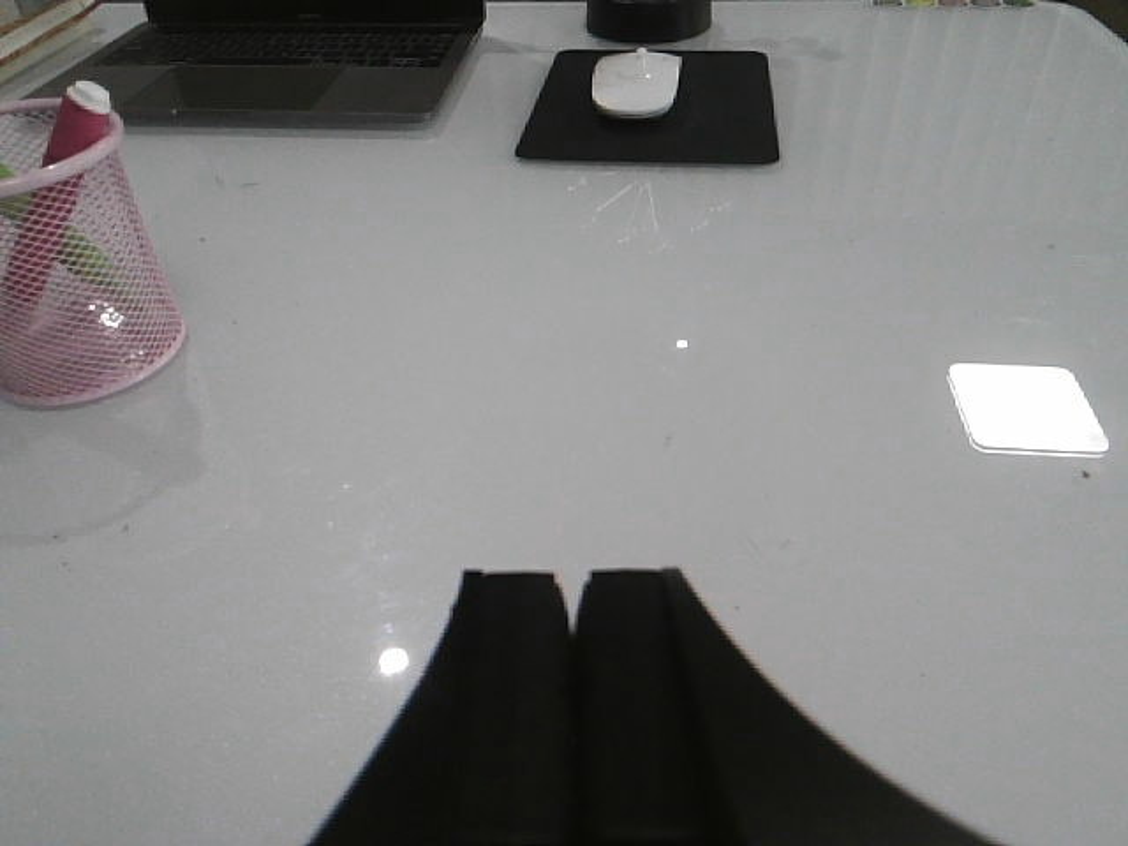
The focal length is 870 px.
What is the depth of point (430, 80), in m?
0.64
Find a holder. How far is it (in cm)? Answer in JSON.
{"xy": [78, 300], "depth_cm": 34.6}
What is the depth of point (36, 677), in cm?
26.7
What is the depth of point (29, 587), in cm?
29.3
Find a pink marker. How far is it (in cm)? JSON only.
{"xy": [80, 124], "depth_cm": 32.5}
